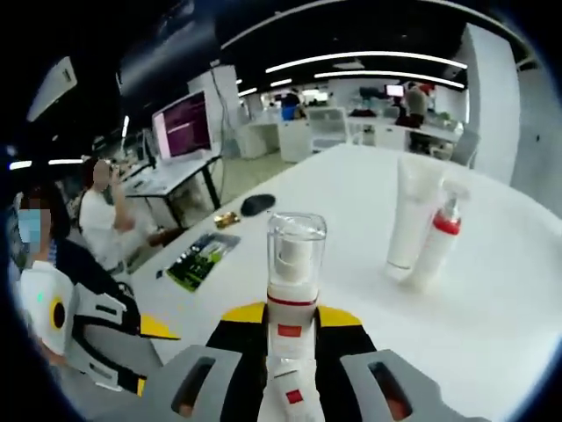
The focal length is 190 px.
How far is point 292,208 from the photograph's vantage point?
47.9 centimetres

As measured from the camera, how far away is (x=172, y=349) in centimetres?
19.1

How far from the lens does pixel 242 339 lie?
0.064m

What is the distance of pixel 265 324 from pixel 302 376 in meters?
0.124

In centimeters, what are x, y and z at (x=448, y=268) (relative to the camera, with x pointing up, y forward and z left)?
(-9.0, 24.7, -28.8)

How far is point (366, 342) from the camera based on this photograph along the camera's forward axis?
0.208 ft

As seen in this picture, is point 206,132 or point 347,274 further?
point 206,132

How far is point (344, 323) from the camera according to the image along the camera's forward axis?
0.082 meters

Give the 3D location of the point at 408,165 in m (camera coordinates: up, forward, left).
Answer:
(0.061, 0.174, -0.130)

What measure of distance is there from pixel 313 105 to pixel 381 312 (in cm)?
488.2

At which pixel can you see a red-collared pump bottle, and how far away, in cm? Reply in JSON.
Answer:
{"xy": [439, 242], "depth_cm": 17.7}

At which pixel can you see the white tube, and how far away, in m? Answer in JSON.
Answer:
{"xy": [408, 215], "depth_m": 0.196}

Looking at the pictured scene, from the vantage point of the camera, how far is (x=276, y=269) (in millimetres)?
91

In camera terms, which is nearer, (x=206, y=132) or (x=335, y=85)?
(x=206, y=132)

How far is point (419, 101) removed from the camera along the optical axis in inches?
98.40

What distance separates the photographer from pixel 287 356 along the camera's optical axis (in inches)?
4.88

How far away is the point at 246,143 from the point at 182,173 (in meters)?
3.118

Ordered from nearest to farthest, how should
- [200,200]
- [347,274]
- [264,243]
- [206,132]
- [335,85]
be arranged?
[347,274] < [264,243] < [206,132] < [200,200] < [335,85]

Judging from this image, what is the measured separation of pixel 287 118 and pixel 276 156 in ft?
3.027
